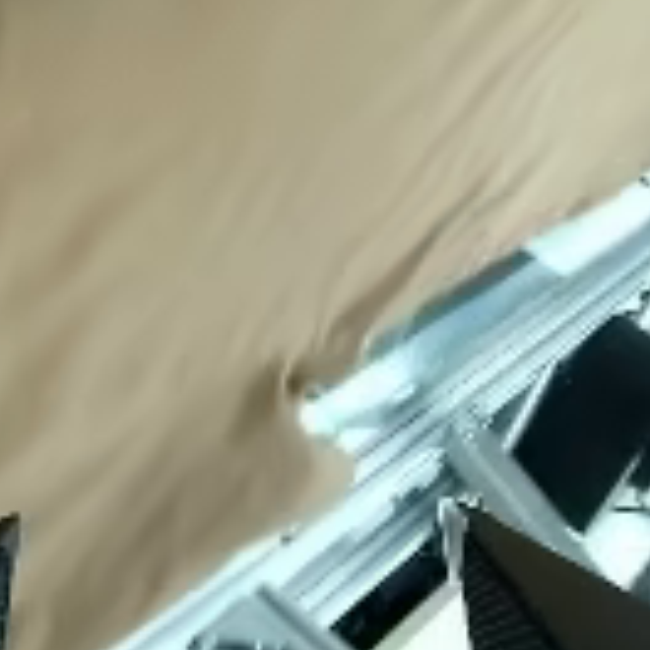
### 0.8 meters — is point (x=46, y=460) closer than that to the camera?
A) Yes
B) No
A) Yes

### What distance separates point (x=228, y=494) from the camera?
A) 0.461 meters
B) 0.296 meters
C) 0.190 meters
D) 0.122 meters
A) 0.461 meters

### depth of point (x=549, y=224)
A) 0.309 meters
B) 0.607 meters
B) 0.607 meters

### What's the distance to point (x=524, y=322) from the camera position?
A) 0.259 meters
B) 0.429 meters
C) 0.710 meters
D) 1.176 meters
C) 0.710 meters

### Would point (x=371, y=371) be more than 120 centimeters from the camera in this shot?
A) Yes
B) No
B) No

